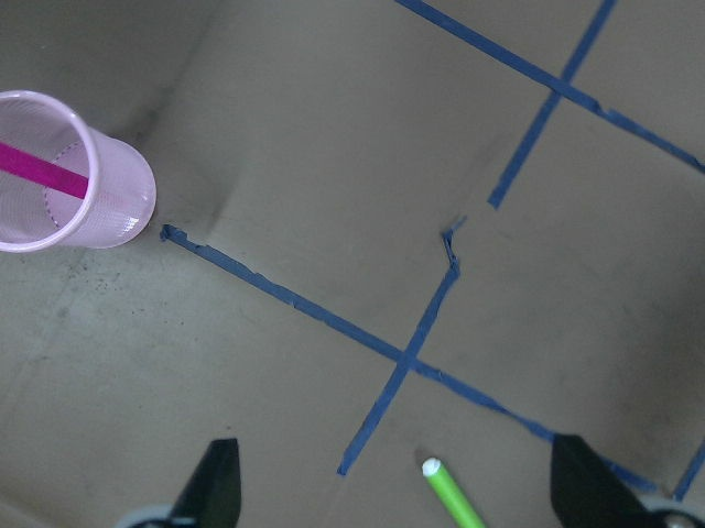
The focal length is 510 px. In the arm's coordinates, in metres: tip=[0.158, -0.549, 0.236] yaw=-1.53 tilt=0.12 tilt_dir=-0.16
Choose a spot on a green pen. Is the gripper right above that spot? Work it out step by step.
Green pen: pixel (452, 495)
Where the gripper would land: (364, 349)
Gap right in the picture ≈ 0.064 m
Gap up in the picture ≈ -0.109 m
Picture right, in the arm's axes = (cos(yaw), sin(yaw)) = (cos(-1.53), sin(-1.53)) = (0.041, -0.999)
Picture up, in the arm's axes = (-sin(yaw), cos(yaw)) = (0.999, 0.041)
Move = gap right × picture right + gap up × picture up = 0.064 × (0.041, -0.999) + (-0.109) × (0.999, 0.041) = (-0.106, -0.068) m
Target = tip + move = (0.158, -0.549) + (-0.106, -0.068) = (0.052, -0.617) m
Distance to move = √((-0.106)² + (-0.068)²) = 0.126 m
Lined up (within 0.02 m)? 0.126 ≥ 0.02, so no
